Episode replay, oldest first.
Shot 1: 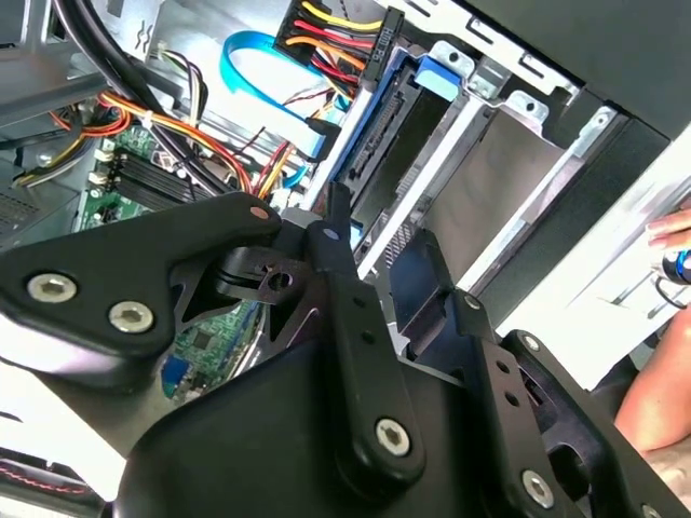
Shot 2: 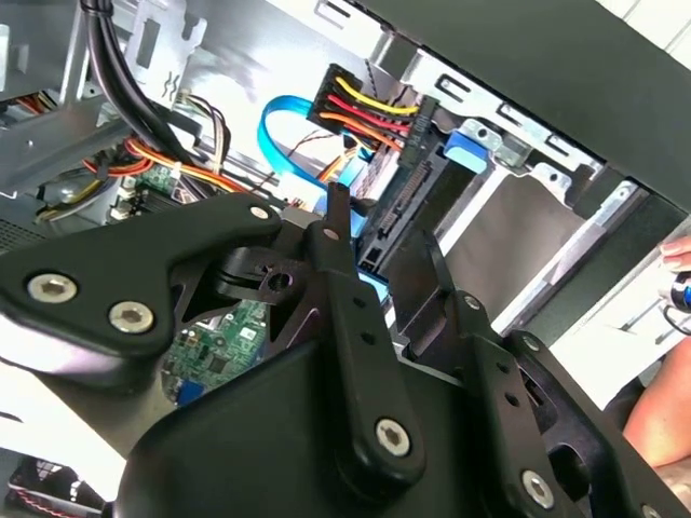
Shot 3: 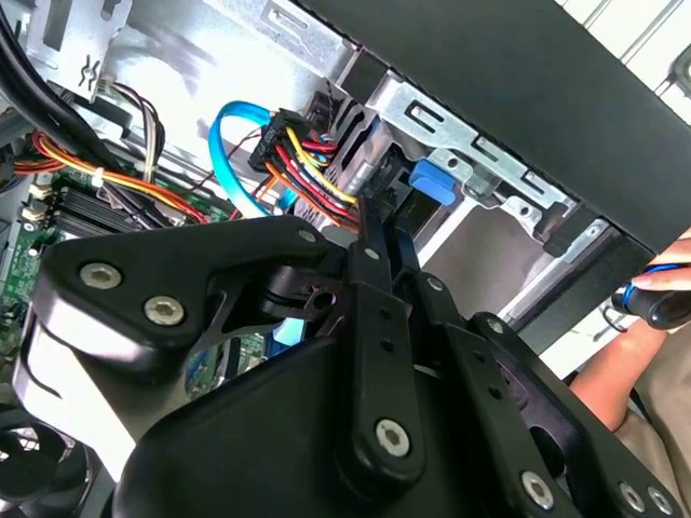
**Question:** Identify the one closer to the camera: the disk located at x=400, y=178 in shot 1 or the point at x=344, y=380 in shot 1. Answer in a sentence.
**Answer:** The point at x=344, y=380 in shot 1 is closer.

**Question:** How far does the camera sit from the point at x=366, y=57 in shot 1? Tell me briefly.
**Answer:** Maybe 5.7 in.

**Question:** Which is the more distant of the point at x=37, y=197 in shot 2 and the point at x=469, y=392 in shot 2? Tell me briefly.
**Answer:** The point at x=37, y=197 in shot 2, I'd say.

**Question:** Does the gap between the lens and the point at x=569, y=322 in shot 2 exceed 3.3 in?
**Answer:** yes

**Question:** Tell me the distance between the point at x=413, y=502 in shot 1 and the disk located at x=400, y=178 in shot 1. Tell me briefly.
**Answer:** 5.6 in or so.

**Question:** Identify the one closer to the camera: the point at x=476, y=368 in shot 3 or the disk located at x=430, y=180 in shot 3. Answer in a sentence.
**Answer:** That's the point at x=476, y=368 in shot 3.

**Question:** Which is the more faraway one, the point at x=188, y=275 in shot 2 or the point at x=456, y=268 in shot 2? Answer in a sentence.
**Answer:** That's the point at x=456, y=268 in shot 2.

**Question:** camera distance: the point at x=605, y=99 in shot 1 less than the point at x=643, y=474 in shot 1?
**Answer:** no

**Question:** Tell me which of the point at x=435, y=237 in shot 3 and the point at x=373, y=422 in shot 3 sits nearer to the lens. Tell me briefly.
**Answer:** The point at x=373, y=422 in shot 3.

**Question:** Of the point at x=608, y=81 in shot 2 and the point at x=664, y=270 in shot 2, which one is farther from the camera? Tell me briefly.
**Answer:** The point at x=664, y=270 in shot 2.

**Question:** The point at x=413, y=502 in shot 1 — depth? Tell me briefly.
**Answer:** 2.5 in.

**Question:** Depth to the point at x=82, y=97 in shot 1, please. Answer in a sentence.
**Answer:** Its depth is about 10.2 in.

